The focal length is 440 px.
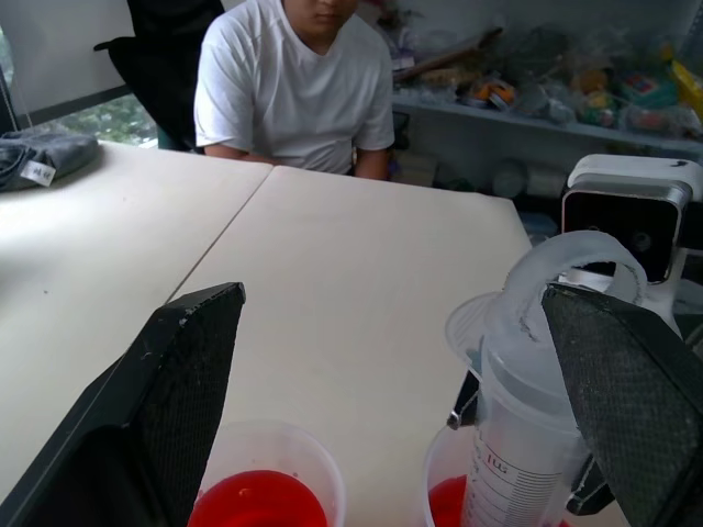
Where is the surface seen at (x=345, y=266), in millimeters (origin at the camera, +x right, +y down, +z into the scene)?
(-9, 1, 479)

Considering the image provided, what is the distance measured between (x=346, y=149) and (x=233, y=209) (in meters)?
0.59

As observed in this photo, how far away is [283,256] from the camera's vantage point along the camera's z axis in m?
0.48

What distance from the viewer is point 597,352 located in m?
0.08

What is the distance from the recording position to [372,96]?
1.03 meters

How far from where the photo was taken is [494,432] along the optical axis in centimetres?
15.3

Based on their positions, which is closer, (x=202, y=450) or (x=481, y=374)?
(x=202, y=450)

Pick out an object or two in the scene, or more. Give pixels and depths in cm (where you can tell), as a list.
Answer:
- plunger ring (571, 265)
- white T-shirt (298, 89): 94.0 cm

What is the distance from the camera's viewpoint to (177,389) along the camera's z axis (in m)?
0.07

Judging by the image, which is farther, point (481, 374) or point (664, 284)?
point (664, 284)

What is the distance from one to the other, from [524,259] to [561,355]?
44 mm

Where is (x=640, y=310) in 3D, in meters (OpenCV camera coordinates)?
(0.052, 0.008, 0.078)

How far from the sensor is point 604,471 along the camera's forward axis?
76 millimetres

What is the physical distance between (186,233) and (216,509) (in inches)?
14.57

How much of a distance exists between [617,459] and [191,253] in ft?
1.50

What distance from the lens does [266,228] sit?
0.53 meters

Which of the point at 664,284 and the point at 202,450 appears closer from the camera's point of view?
the point at 202,450

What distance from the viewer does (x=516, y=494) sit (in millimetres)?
162
